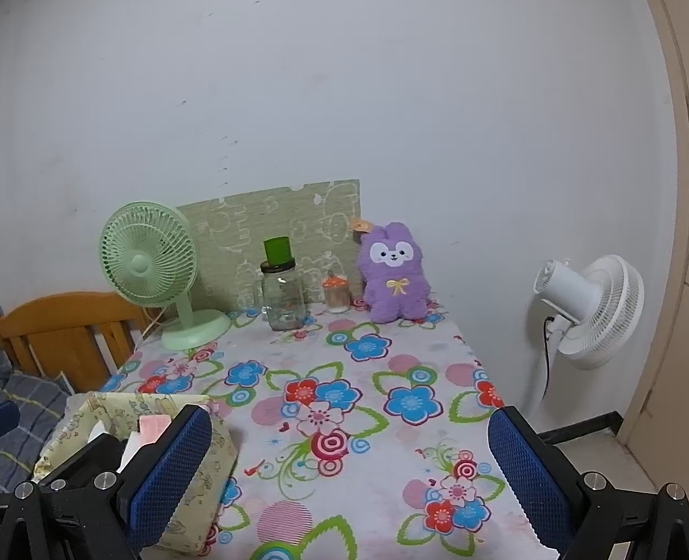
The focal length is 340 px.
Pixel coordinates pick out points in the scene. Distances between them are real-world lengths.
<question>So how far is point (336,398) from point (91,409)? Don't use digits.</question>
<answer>Three hundred fifty-six millimetres.</answer>
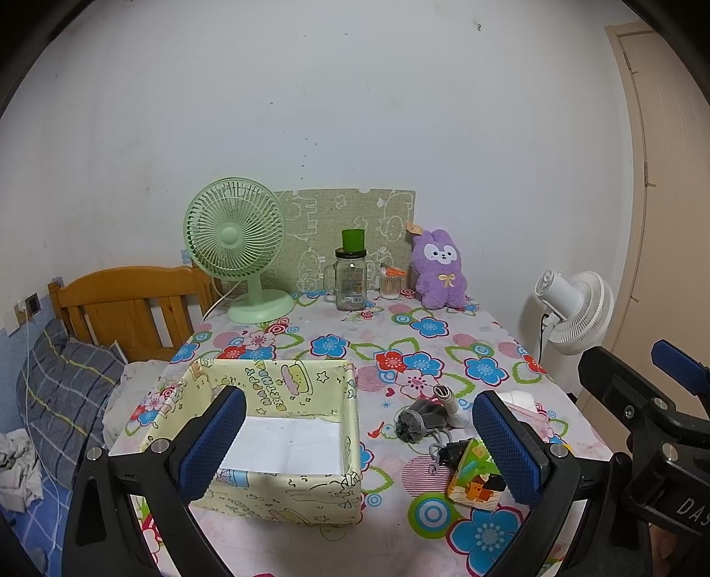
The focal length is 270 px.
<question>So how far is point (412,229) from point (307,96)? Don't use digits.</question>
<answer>Four hundred seventy-five millimetres.</answer>
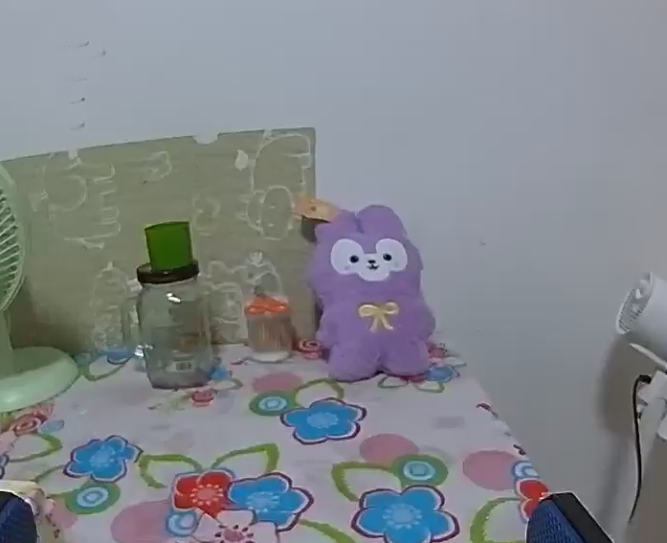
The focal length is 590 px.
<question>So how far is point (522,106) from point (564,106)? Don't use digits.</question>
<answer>Sixty-five millimetres.</answer>
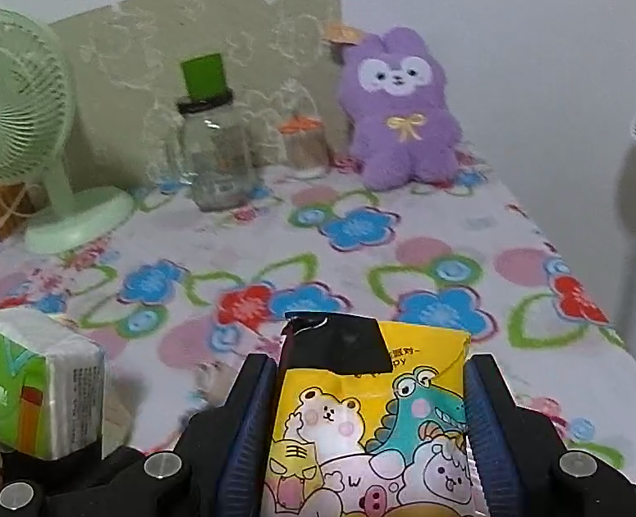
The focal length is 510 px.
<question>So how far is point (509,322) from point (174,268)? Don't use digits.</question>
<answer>Three hundred thirty-seven millimetres.</answer>
